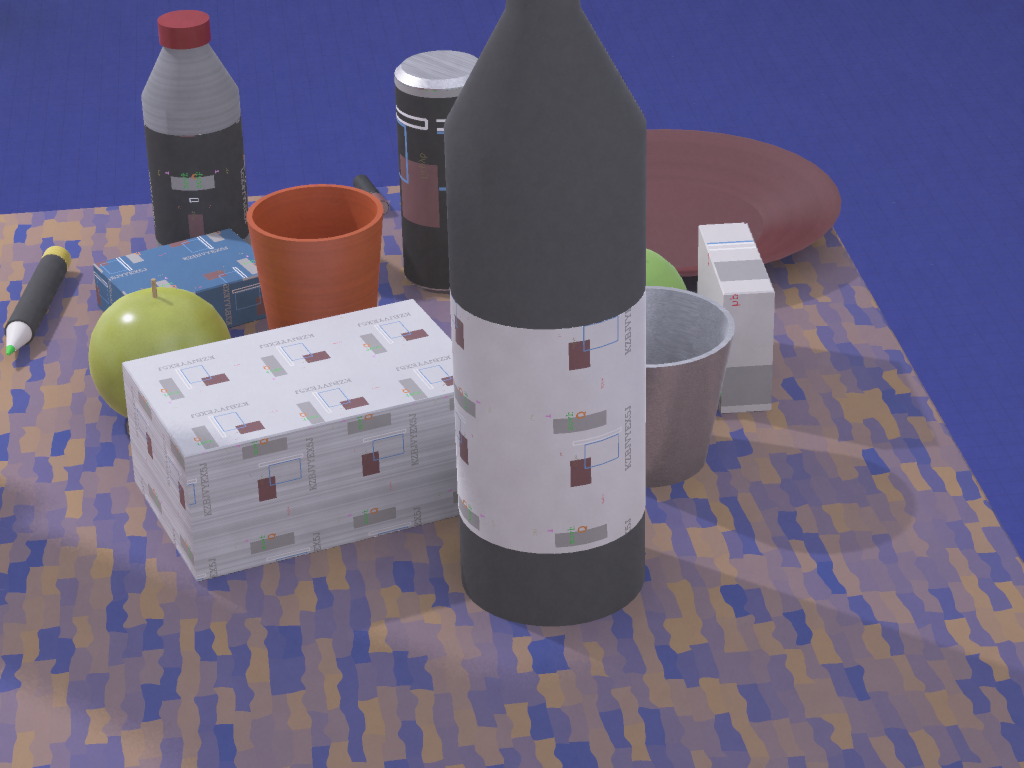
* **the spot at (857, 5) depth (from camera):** 15 ft
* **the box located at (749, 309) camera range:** 4 ft
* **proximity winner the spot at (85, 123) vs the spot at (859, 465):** the spot at (859, 465)
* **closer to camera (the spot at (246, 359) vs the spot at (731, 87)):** the spot at (246, 359)
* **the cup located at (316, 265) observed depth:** 4 ft
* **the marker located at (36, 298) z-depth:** 5 ft
